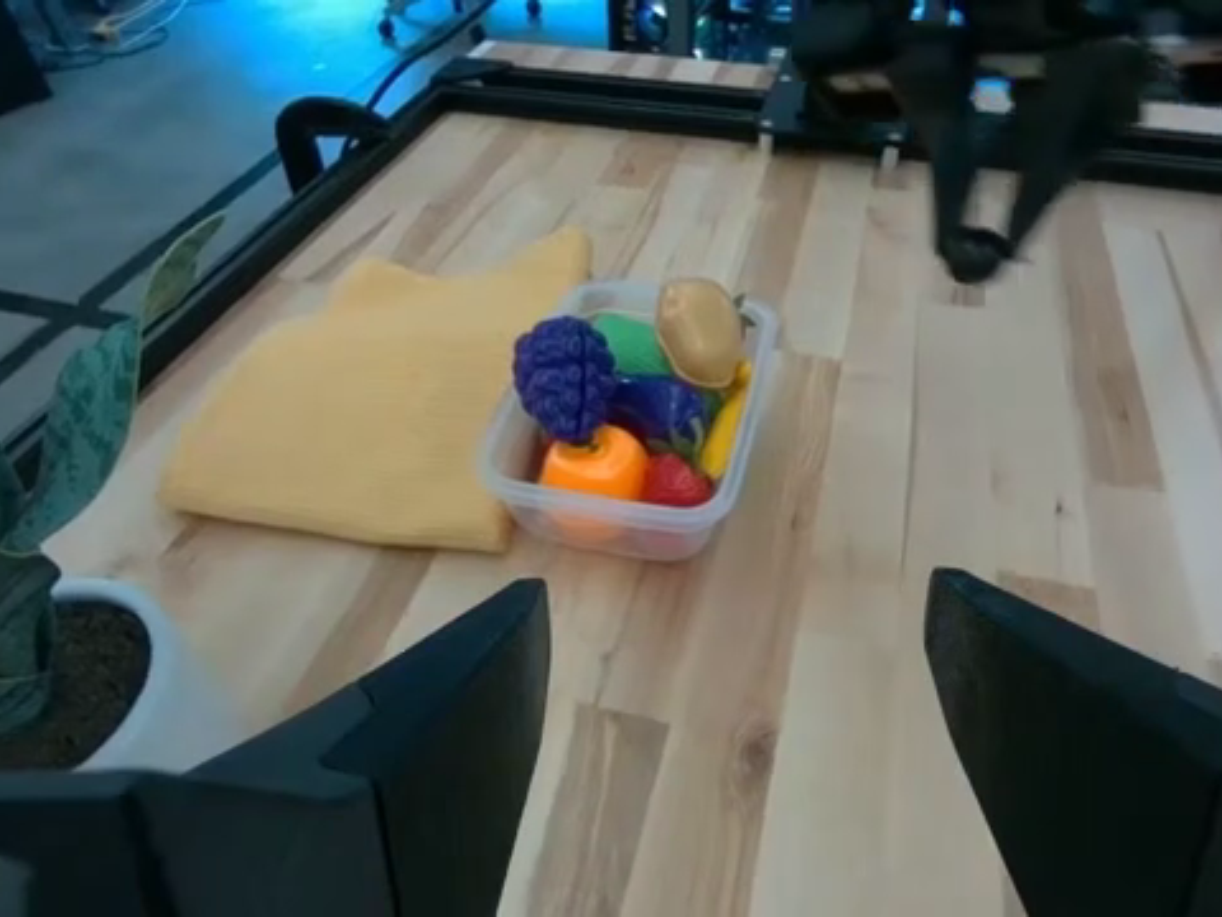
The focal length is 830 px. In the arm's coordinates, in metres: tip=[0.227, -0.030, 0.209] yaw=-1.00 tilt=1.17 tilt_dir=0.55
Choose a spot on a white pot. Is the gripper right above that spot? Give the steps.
White pot: pixel (182, 724)
Going straight down, the gripper lands: below the picture
Gap right in the picture ~ -0.168 m
Gap up in the picture ~ 0.078 m
Picture right, in the arm's axes = (cos(yaw), sin(yaw)) = (cos(-1.00), sin(-1.00)) = (0.540, -0.841)
Picture up, in the arm's axes = (-sin(yaw), cos(yaw)) = (0.841, 0.540)
Move = gap right * picture right + gap up * picture up = -0.168 * (0.540, -0.841) + 0.078 * (0.841, 0.540) = (-0.025, 0.183) m
Goal = tip + move = (0.227, -0.030) + (-0.025, 0.183) = (0.202, 0.153) m
Distance to move = sqrt((-0.025)**2 + 0.183**2) = 0.185 m
Lined up (within 0.02 m)? 0.185 >= 0.02, so no
